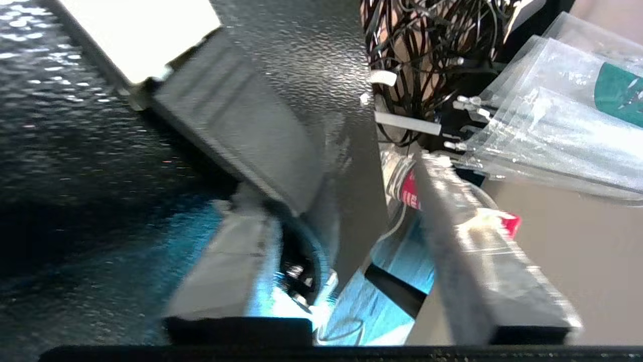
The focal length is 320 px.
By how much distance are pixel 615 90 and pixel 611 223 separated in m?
0.225

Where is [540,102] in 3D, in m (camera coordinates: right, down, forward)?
(0.203, -0.077, 0.302)

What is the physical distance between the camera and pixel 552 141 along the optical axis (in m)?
0.308

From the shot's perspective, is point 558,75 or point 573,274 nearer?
point 558,75

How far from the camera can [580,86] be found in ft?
0.980

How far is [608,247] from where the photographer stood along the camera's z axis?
42.7cm

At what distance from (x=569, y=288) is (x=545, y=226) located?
0.088 meters

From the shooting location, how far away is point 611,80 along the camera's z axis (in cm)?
29.5

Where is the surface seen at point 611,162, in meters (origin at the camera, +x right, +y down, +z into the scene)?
(0.279, -0.021, 0.312)

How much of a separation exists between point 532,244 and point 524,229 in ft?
0.080

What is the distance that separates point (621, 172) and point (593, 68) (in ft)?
0.348

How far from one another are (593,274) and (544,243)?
65 mm

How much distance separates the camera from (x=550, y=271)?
0.457 metres

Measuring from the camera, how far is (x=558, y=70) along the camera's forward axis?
0.301 meters

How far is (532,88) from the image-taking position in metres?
0.303

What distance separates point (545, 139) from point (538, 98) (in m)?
0.039

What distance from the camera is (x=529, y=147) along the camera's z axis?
0.311 m

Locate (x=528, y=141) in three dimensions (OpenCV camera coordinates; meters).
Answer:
(0.197, -0.041, 0.310)

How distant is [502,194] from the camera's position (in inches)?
19.93
